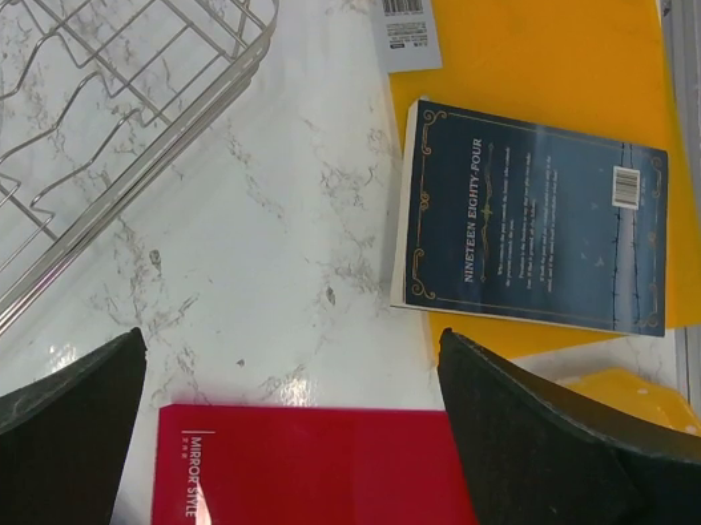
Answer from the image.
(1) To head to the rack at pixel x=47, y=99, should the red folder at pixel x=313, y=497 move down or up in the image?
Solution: up
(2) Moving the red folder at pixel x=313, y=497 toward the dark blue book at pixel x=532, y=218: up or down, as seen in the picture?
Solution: up
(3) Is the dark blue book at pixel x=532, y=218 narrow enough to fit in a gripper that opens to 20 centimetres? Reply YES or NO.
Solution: YES
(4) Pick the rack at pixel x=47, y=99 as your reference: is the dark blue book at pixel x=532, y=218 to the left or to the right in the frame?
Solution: right
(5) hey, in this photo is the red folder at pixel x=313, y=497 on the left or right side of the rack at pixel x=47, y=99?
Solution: right
